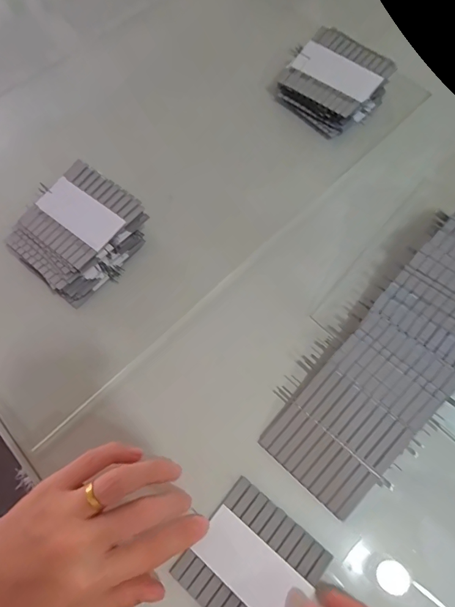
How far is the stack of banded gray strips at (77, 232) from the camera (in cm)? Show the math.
Endpoints: (117, 184), (44, 282)
Physical size: about 10.9 cm
Apparent size = sqrt((117 - 44)^2 + (282 - 184)^2) = 122 px
Focal length: about 410 px
Distance from the camera = focal length * physical size / apparent size = 410 * 10.9 / 122 = 36.6 cm
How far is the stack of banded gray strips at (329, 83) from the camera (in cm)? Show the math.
Endpoints: (361, 44), (306, 123)
Physical size: about 10.1 cm
Apparent size = sqrt((361 - 306)^2 + (123 - 44)^2) = 96 px
Distance from the camera = focal length * physical size / apparent size = 410 * 10.1 / 96 = 43.1 cm
